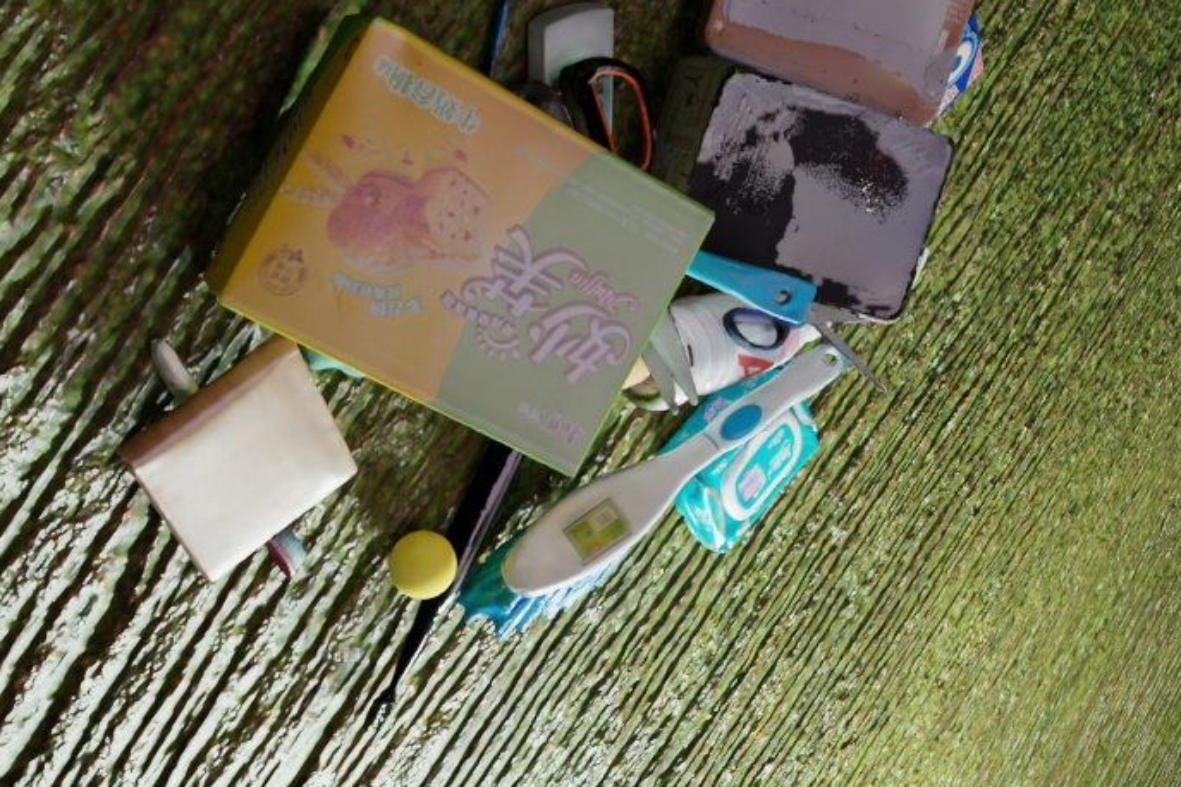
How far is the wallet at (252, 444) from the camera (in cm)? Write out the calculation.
Opposite edges: (160, 517), (324, 400)
Actual size across the view ~ 10.5 cm
Apparent size = sqrt((324 - 160)**2 + (517 - 400)**2) = 201 px
Focal length ~ 1580 px
Distance from the camera = focal length * actual size / apparent size = 1580 * 10.5 / 201 = 82.5 cm
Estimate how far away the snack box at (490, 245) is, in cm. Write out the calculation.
Opposite edges: (272, 146), (642, 345)
Actual size across the view ~ 21.3 cm
Apparent size = sqrt((642 - 272)**2 + (345 - 146)**2) = 420 px
Distance from the camera = focal length * actual size / apparent size = 1580 * 21.3 / 420 = 80.1 cm
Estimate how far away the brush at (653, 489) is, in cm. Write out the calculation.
Opposite edges: (483, 617), (830, 342)
Actual size across the view ~ 29.3 cm
Apparent size = sqrt((830 - 483)**2 + (617 - 342)**2) = 443 px
Distance from the camera = focal length * actual size / apparent size = 1580 * 29.3 / 443 = 104.5 cm
